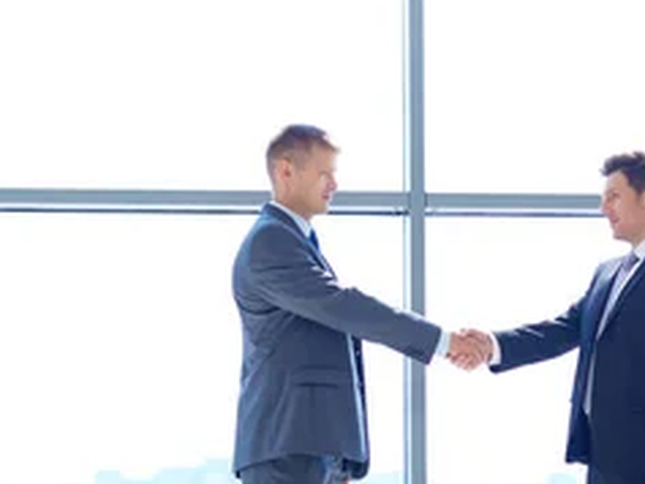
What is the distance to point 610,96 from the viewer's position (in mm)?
5084

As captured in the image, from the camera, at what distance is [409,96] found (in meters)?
4.95

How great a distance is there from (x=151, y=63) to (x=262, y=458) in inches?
48.2

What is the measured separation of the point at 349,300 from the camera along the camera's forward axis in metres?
4.33

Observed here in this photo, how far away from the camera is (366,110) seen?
198 inches

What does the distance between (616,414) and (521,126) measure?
0.96 meters

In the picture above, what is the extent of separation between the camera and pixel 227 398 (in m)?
4.99

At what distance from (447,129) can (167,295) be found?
0.85 metres

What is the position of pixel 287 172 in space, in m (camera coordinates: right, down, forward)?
(-0.08, -0.16, 4.49)

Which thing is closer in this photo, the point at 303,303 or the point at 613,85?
the point at 303,303

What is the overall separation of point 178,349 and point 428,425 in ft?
2.24

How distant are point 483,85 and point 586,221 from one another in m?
0.45

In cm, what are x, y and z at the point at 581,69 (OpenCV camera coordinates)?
(68, -46, 509)

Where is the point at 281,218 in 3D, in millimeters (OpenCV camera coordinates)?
(-94, -53, 4450)

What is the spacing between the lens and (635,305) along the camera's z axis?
175 inches

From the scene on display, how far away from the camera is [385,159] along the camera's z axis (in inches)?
197

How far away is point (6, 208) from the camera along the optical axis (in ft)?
16.1

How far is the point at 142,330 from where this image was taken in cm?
499

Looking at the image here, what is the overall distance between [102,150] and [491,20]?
1074 millimetres
